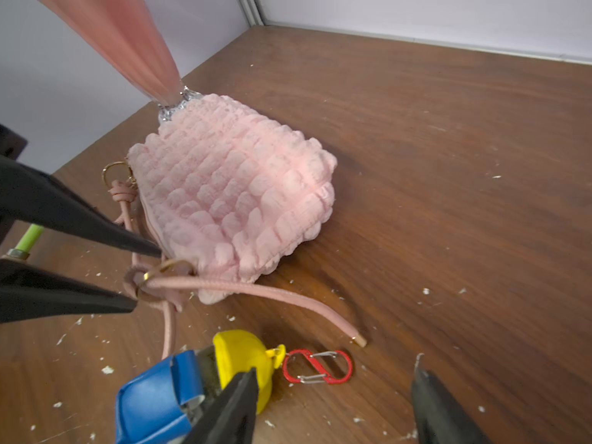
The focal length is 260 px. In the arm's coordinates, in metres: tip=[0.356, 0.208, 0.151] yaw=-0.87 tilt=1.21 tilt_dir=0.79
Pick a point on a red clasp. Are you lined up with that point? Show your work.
Red clasp: at (317, 372)
Where the gripper would land, going straight down: (361, 424)
Offset right in the image ~ -0.031 m
Offset up in the image ~ 0.031 m
Image right, in the arm's axes = (cos(yaw), sin(yaw)) = (cos(-0.87), sin(-0.87)) = (0.645, -0.764)
Image up, in the arm's axes = (-sin(yaw), cos(yaw)) = (0.764, 0.645)
Move = offset right * image right + offset up * image up = -0.031 * (0.645, -0.764) + 0.031 * (0.764, 0.645) = (0.004, 0.044) m
New position = tip + move = (0.356, 0.208) + (0.004, 0.044) = (0.360, 0.252) m
Distance to move = sqrt(0.004**2 + 0.044**2) = 0.044 m
Lined up (within 0.02 m)? 0.044 >= 0.02, so no
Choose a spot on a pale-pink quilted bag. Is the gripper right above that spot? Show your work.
Pale-pink quilted bag: at (233, 191)
Where the gripper would land, going straight down: (361, 424)
Offset right in the image ~ -0.106 m
Offset up in the image ~ 0.176 m
Image right, in the arm's axes = (cos(yaw), sin(yaw)) = (cos(-0.87), sin(-0.87)) = (0.645, -0.764)
Image up, in the arm's axes = (-sin(yaw), cos(yaw)) = (0.764, 0.645)
Move = offset right * image right + offset up * image up = -0.106 * (0.645, -0.764) + 0.176 * (0.764, 0.645) = (0.066, 0.195) m
New position = tip + move = (0.356, 0.208) + (0.066, 0.195) = (0.422, 0.403) m
Distance to move = sqrt(0.066**2 + 0.195**2) = 0.206 m
Lined up (within 0.02 m)? 0.206 >= 0.02, so no
